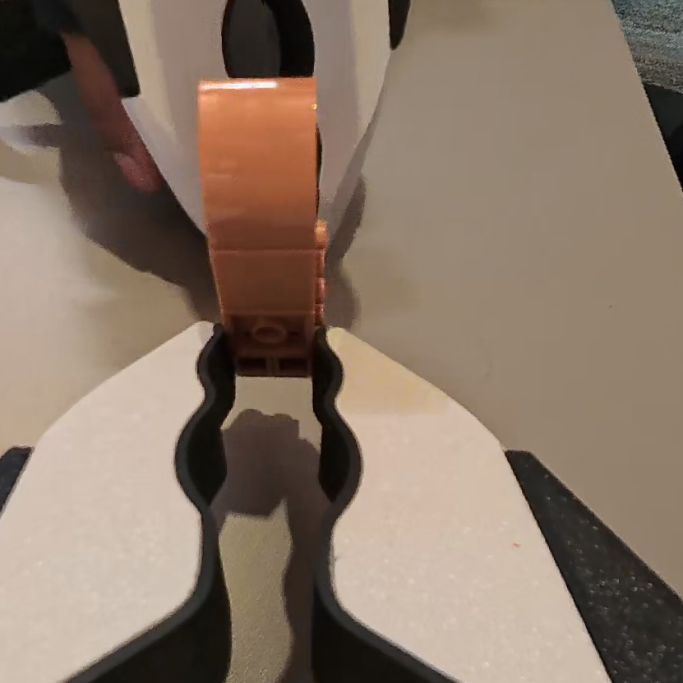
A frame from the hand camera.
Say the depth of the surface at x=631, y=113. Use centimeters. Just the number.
28.9
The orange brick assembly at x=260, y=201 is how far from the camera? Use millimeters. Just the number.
92
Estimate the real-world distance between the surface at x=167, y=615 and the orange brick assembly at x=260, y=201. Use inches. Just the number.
2.2
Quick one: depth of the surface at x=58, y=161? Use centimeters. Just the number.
19.8
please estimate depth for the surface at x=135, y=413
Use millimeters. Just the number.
96
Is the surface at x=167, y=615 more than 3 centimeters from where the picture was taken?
Yes
